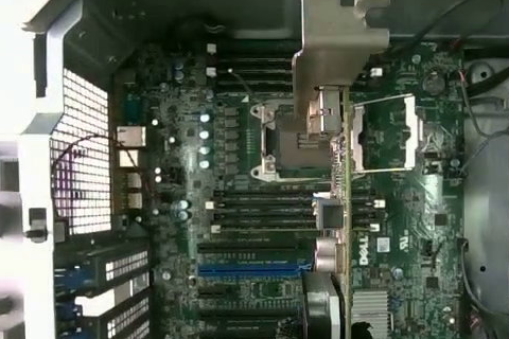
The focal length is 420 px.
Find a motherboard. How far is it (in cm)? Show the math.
Pixel: (228, 181)
Edge pixels: (117, 209), (462, 199)
Size in pixels = √((462 - 117)² + (209 - 199)²) = 345 px
Actual size ≈ 30.7 cm
Depth = focal length · actual size / size in pixels = 420 · 30.7 / 345 = 37.4 cm
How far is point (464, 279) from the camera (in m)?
0.379
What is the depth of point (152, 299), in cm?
37.9
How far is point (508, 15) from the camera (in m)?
0.330
